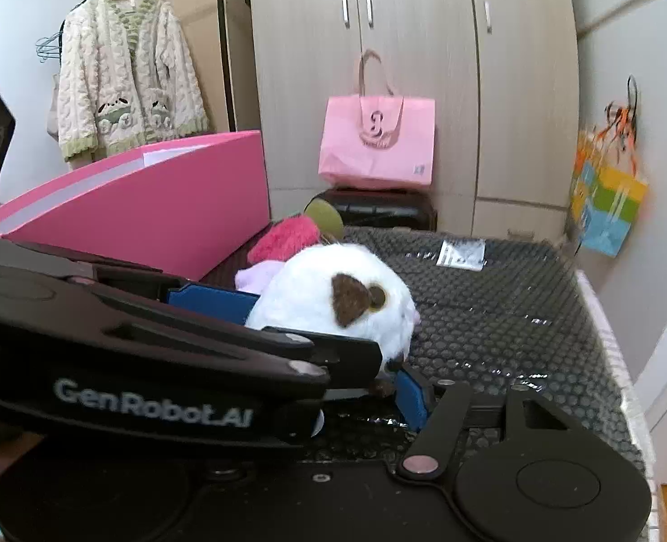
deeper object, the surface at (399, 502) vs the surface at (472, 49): The surface at (472, 49).
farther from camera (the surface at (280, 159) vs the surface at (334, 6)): The surface at (280, 159).
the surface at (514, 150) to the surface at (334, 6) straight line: 70.6 cm.
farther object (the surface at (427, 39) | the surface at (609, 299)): The surface at (427, 39).
